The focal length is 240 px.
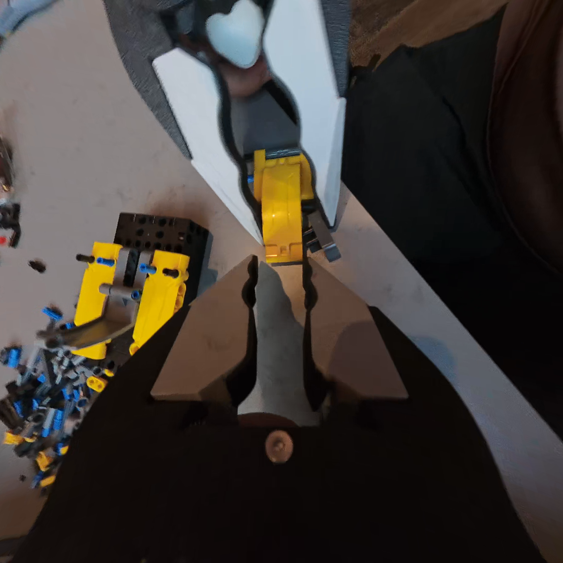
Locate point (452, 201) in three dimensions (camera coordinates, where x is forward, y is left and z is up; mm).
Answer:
(232, -168, 78)

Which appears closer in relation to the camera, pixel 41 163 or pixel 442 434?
pixel 442 434

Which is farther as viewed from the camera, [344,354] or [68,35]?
[68,35]

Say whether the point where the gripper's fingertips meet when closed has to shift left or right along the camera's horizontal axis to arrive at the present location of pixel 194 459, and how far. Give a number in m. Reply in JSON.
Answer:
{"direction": "left", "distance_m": 0.017}

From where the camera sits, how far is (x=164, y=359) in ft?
0.24

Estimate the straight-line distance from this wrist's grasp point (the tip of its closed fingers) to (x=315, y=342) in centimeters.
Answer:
8.2

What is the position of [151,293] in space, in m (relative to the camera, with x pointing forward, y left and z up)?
(0.142, 0.078, -0.008)

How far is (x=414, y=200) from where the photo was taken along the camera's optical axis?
0.802 feet

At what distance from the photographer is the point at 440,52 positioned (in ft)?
0.77

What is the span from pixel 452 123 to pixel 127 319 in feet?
1.04

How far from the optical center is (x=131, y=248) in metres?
0.15

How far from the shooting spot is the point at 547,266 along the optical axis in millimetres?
209

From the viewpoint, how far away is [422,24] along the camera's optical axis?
827 mm

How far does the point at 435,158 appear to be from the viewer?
9.02 inches

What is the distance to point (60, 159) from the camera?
217 millimetres

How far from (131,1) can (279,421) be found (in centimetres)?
18.2

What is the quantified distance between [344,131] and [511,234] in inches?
7.62

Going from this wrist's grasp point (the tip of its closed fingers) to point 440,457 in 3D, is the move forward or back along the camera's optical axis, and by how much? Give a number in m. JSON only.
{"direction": "back", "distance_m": 0.101}

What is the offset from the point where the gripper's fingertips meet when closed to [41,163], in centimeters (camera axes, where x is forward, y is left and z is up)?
(7.0, 22.6, 9.6)

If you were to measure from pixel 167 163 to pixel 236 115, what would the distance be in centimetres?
6.6

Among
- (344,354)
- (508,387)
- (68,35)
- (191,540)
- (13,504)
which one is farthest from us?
(68,35)

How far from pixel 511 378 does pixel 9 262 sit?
1.570 ft

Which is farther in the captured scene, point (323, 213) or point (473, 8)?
point (473, 8)

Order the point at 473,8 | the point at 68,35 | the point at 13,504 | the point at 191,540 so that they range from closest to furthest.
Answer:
the point at 191,540, the point at 13,504, the point at 68,35, the point at 473,8

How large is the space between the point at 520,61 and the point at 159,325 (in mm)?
343

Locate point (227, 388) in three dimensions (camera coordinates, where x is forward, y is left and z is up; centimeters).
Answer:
(6.7, 1.5, -3.0)

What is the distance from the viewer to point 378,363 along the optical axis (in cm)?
7.2
